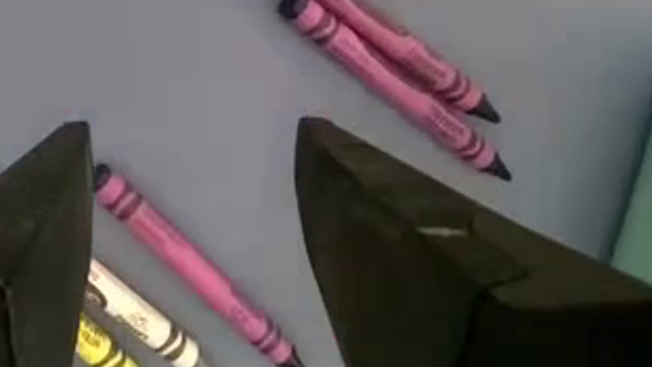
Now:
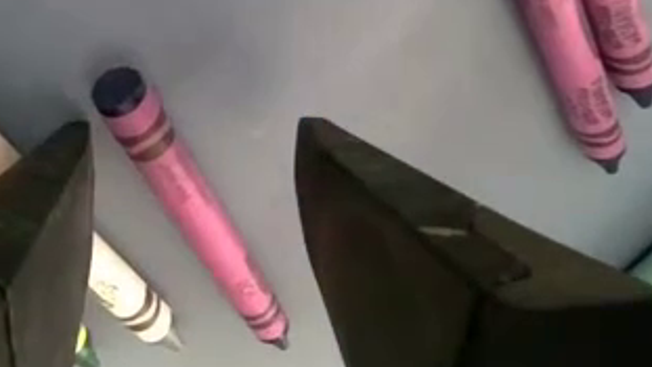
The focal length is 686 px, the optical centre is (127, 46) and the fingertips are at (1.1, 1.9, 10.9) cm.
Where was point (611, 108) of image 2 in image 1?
[459, 126]
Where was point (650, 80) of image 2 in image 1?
[476, 101]
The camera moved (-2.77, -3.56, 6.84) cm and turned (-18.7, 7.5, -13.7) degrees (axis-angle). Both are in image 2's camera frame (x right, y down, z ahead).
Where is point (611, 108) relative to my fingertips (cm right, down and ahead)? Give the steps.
Match in image 1: (459, 126)
Lens distortion: small
Without the rotation = (459, 126) rotated by (18.7, -7.5, 13.7) degrees = (354, -34)
Disparity in x = 354 - 611 = -257 px
Pixels from centre = 354 - 127 = 227 px
Depth = (focal length × move right - pixels from centre × move ahead) / disparity = (686 × (-2.77) - 227 × 6.84) / (-257) = (-1900.22 - 1552.68) / (-257) = -3452.9 / (-257) = 13.4 cm
Right of the camera = (x - centre x) × depth / focal length = (611 - 127) × 13.4 / 686 = 9.5 cm
Down from the camera = (y - centre y) × depth / focal length = (108 - 46) × 13.4 / 686 = 1.2 cm
Offset = (right, down, depth) - fingertips = (9.5, 1.2, 13.4) - (1.1, 1.9, 10.9) = (8.4, -0.7, 2.5) cm
Between the fingers? no
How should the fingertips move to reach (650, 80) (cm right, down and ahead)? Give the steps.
Match in image 1: (476, 101)
Lens distortion: small
Without the rotation = (476, 101) rotated by (18.7, -7.5, 13.7) degrees = (377, -53)
Disparity in x = 377 - 650 = -273 px
Pixels from centre = 377 - 127 = 250 px
Depth = (focal length × move right - pixels from centre × move ahead) / disparity = (686 × (-2.77) - 250 × 6.84) / (-273) = (-1900.22 - 1710) / (-273) = -3610.22 / (-273) = 13.2 cm
Right of the camera = (x - centre x) × depth / focal length = (650 - 127) × 13.2 / 686 = 10.1 cm
Down from the camera = (y - centre y) × depth / focal length = (80 - 46) × 13.2 / 686 = 0.7 cm
Offset = (right, down, depth) - fingertips = (10.1, 0.7, 13.2) - (1.1, 1.9, 10.9) = (9.0, -1.2, 2.3) cm
Between the fingers? no
